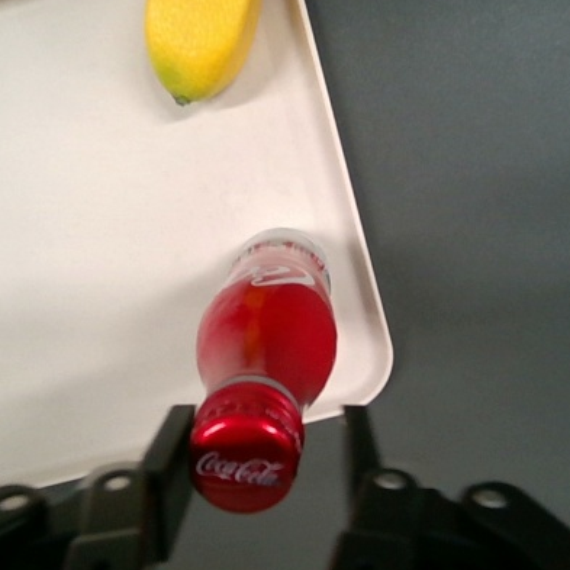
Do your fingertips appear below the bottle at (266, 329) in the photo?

Yes.

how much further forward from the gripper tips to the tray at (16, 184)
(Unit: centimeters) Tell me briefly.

Estimated 14.6 cm.

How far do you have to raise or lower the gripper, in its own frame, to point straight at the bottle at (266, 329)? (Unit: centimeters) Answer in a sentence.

Move 2.2 cm up.

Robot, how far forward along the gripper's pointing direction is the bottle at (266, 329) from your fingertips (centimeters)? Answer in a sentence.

It's 2.8 cm.

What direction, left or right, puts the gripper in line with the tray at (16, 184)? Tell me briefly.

Left!

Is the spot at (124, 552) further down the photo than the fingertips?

Yes.

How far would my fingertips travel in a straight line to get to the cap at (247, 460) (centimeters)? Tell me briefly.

Estimated at 2.3 cm.

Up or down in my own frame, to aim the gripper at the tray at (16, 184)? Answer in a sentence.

The gripper should go up.

